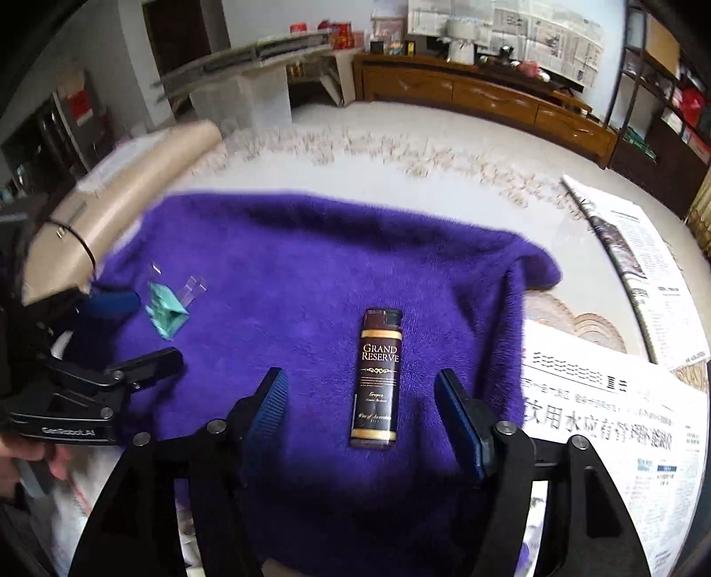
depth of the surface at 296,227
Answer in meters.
0.203 meters
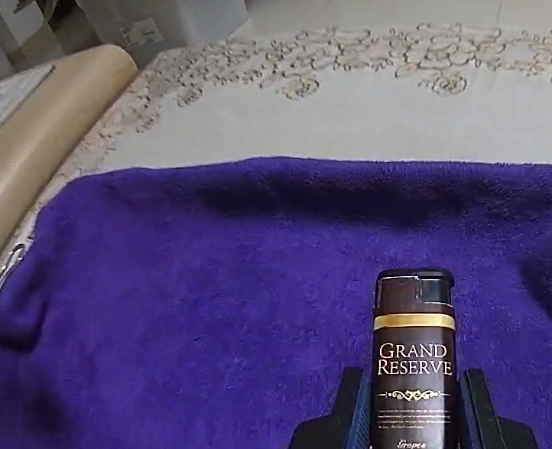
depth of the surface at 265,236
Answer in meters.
0.251 meters
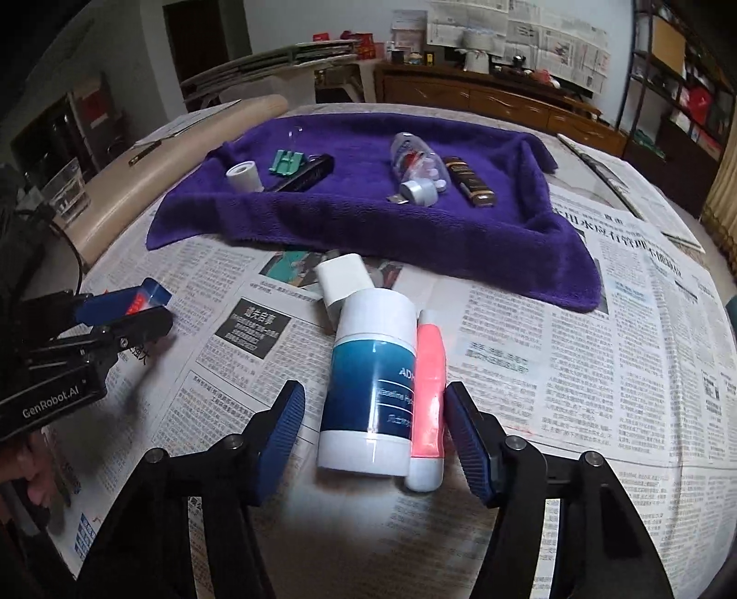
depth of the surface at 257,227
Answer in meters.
0.183 meters
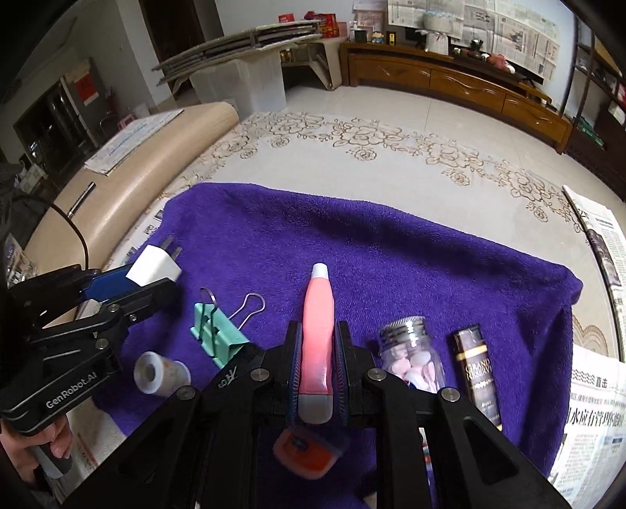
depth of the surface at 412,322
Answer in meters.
0.114 meters
